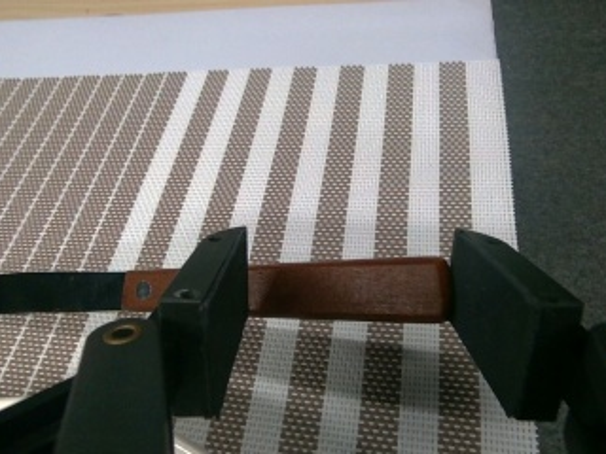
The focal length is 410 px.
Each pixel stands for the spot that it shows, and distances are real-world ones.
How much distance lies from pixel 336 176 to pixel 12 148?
163mm

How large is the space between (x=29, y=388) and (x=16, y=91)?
6.59 inches

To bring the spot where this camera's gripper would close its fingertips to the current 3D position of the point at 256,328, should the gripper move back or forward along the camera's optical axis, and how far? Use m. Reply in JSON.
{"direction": "forward", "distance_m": 0.027}

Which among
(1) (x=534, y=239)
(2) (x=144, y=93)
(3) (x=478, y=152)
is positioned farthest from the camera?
(1) (x=534, y=239)

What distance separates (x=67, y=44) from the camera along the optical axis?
241 millimetres

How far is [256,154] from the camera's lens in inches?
6.97

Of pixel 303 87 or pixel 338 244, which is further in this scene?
pixel 303 87

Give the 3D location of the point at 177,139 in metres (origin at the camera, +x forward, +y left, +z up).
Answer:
(0.189, 0.058, 0.040)

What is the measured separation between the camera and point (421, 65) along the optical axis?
0.188m

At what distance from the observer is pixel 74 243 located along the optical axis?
0.169 metres

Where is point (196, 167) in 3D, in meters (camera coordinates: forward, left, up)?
(0.179, 0.046, 0.026)

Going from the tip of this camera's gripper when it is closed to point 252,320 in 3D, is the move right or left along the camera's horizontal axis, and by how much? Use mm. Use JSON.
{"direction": "left", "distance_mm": 27}

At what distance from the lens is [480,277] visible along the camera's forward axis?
83 mm

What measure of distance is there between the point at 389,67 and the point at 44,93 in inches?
7.16

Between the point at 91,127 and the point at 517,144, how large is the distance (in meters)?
1.035

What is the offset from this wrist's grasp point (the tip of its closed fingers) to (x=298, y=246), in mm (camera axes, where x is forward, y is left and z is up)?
(40, 12, 1)

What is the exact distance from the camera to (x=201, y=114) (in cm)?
19.4

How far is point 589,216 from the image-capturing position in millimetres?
879

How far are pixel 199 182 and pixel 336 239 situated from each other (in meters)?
0.065

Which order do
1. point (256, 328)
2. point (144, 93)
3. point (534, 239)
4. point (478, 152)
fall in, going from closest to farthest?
point (256, 328)
point (478, 152)
point (144, 93)
point (534, 239)

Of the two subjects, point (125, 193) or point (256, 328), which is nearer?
point (256, 328)

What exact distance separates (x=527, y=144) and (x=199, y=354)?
111.2 centimetres

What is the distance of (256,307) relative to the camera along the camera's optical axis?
10.5 cm

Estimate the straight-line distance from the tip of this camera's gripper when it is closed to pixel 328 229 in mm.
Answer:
42

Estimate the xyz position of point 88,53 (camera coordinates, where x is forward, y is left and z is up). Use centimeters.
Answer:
(23.3, 12.2, 9.8)

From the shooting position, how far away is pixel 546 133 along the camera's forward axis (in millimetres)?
1007

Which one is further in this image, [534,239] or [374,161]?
[534,239]
